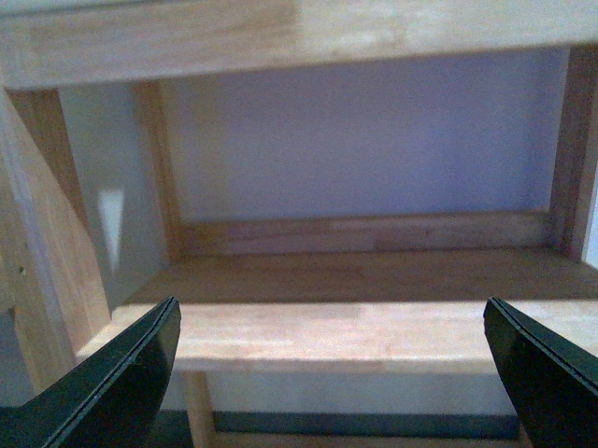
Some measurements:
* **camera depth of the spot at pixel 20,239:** 31.9cm
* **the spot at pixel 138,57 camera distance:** 26.7cm
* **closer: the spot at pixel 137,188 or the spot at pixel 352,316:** the spot at pixel 352,316
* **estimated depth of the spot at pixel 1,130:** 29.0cm
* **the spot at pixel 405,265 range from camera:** 51.7cm
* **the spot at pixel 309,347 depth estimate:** 35.2cm
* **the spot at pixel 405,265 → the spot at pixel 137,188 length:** 41.5cm
